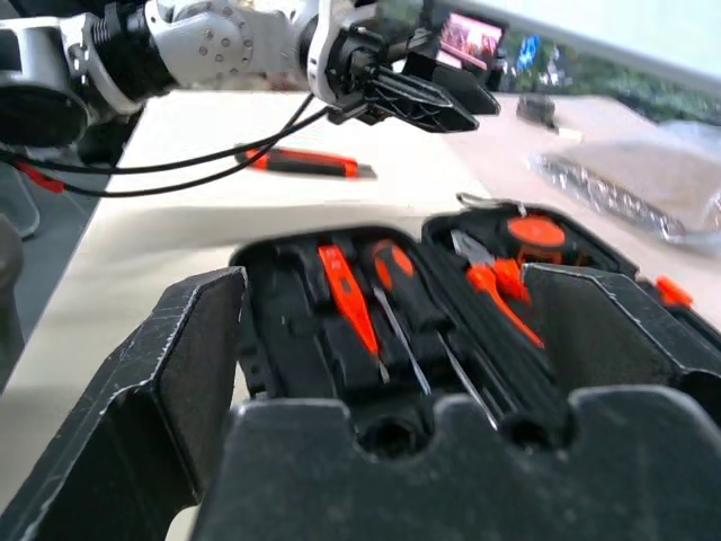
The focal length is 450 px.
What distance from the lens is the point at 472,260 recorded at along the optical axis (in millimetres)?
326

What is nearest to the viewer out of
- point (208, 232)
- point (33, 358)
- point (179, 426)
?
point (179, 426)

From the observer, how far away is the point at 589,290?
0.074 meters

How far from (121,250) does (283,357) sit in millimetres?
177

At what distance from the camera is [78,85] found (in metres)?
0.285

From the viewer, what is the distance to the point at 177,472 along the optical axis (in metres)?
0.064

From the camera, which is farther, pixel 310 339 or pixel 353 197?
pixel 353 197

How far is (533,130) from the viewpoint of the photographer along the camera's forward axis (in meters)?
0.664

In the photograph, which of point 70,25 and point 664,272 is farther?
point 664,272

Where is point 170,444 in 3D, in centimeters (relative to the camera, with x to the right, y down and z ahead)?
(-2.6, 2.5, 6.1)

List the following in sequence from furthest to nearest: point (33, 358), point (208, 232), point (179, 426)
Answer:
1. point (208, 232)
2. point (33, 358)
3. point (179, 426)

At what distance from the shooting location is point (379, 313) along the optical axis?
0.284m

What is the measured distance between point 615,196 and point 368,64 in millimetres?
302

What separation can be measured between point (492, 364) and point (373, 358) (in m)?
0.068

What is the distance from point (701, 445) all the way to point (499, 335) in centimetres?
22.9

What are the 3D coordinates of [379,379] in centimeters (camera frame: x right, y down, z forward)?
(1.3, 6.1, 24.2)

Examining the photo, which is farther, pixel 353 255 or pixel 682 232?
pixel 682 232

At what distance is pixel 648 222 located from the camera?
16.34 inches

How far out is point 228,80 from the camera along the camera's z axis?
0.307 m

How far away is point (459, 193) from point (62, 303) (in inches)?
14.74

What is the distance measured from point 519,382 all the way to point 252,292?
0.576ft

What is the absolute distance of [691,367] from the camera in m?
0.056

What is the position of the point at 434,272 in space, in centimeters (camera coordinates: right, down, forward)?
(5.5, 0.4, 30.7)
